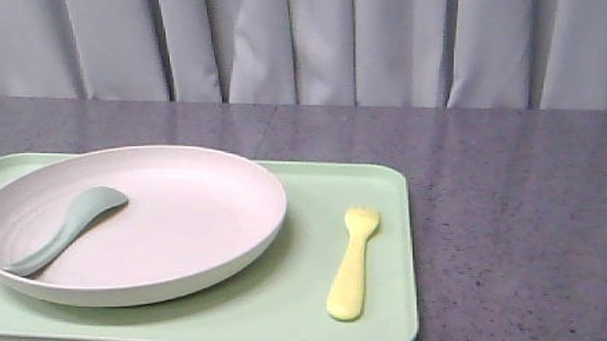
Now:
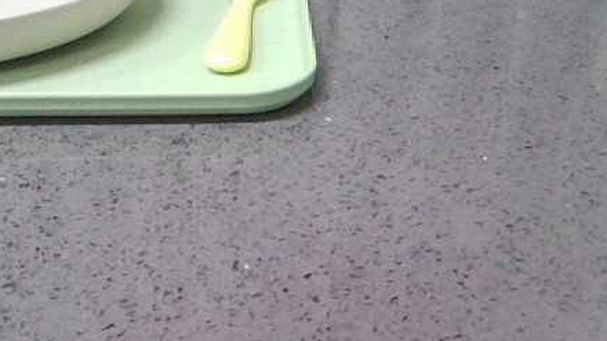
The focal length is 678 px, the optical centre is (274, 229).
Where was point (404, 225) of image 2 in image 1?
out of view
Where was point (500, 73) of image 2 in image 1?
[575, 338]
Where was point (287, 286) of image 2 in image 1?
out of view
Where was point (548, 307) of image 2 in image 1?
out of view
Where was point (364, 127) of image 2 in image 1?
out of view
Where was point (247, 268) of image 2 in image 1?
out of view
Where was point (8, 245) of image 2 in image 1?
out of view
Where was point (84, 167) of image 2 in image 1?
out of view
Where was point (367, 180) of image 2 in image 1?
out of view
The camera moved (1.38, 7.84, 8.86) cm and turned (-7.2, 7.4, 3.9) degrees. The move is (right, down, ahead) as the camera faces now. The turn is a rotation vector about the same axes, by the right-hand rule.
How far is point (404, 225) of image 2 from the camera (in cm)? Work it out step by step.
In image 1: out of view, so can't triangulate
Depth by eye ≈ 23.4 cm
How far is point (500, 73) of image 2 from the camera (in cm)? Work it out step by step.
In image 1: (575, 338)
Lens distortion: small
Corrected for the turn = (575, 338) rotated by (7.2, -7.4, -3.9) degrees = (476, 232)
Parallax in y = 232 − 73 = 159 px
Pixels from centre = 232 − 229 = 3 px
Depth = (focal length × move down − pixels from centre × move ahead) / parallax = (678 × 7.84 − 3 × 8.86) / 159 = (5315.52 − 26.58) / 159 = 5288.94 / 159 = 33.3 cm
